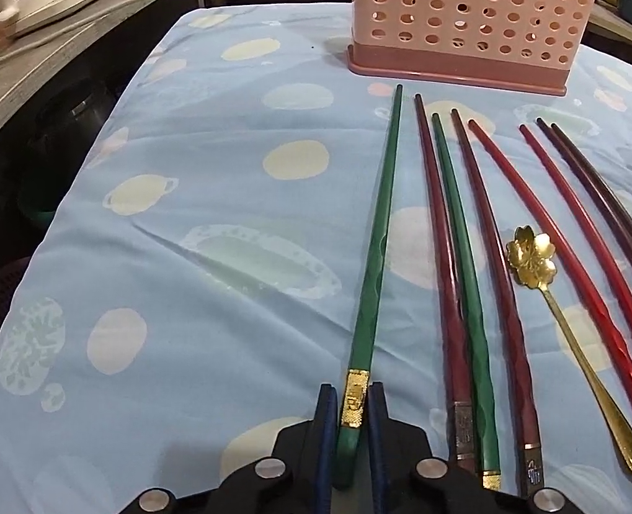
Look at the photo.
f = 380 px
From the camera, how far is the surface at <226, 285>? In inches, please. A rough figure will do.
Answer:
Roughly 6 in
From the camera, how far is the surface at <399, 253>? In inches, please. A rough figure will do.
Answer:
Roughly 6 in
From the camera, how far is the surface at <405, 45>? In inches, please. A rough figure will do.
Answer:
Roughly 9 in
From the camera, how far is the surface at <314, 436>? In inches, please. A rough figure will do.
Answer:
Roughly 3 in
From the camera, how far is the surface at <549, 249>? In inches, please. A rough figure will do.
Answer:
Roughly 5 in
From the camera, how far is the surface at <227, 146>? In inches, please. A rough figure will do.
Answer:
Roughly 8 in
